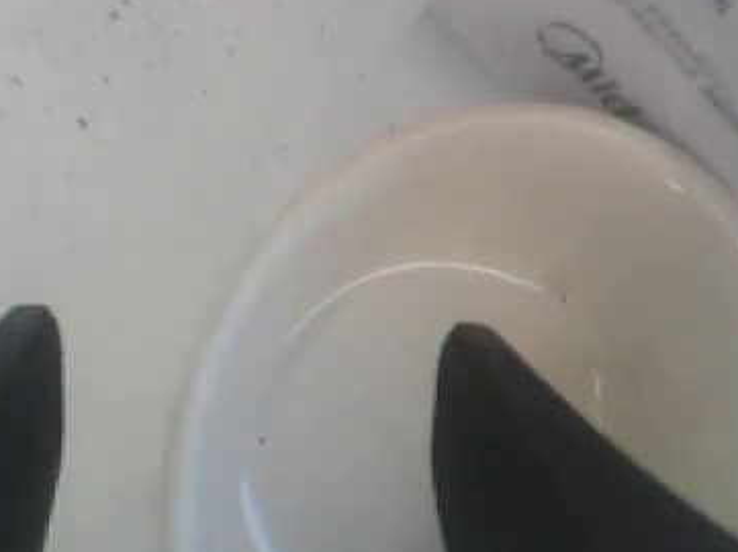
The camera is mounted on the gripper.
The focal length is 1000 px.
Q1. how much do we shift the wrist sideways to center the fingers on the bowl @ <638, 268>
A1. Roughly 71 millimeters right for the bowl @ <638, 268>.

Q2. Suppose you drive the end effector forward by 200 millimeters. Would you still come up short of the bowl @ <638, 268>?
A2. no

